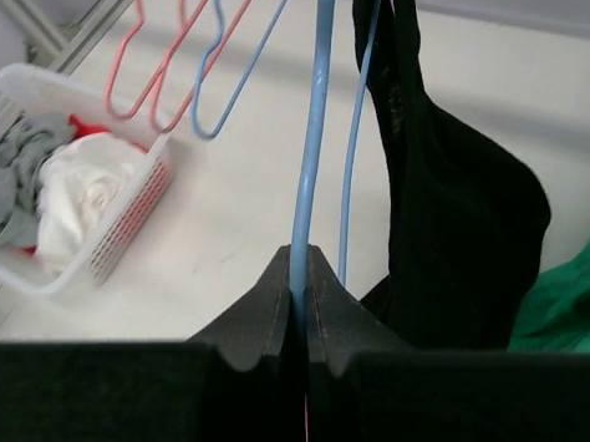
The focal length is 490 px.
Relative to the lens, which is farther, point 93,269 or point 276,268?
point 93,269

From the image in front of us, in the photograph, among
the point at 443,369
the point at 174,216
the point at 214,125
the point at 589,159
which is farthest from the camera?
the point at 214,125

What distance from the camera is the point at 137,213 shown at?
2.075 feet

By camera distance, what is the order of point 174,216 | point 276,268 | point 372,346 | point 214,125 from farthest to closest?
point 214,125 → point 174,216 → point 276,268 → point 372,346

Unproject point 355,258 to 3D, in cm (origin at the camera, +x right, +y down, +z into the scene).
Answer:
(7.2, 4.4, 57.9)

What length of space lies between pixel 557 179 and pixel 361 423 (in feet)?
2.03

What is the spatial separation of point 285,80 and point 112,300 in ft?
1.30

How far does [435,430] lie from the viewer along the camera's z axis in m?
0.03

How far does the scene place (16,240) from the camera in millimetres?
599

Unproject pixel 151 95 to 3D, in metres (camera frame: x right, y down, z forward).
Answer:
(-0.232, -0.204, 0.779)

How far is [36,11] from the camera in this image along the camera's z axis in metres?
0.75

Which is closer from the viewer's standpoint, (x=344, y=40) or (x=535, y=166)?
(x=535, y=166)

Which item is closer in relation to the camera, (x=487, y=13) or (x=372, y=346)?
(x=372, y=346)

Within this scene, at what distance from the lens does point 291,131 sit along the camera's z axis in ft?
2.24

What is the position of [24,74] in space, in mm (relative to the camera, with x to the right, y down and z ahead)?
(-402, -218, 712)

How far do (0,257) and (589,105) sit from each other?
0.77 m

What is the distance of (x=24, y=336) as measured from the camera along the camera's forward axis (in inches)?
24.84

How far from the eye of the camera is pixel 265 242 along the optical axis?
2.016 ft

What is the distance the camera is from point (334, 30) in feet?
2.47

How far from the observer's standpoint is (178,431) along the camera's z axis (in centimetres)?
3.1

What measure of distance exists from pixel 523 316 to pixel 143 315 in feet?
1.41

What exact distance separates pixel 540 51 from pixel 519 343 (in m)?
0.42

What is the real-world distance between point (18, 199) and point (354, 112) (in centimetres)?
44.7
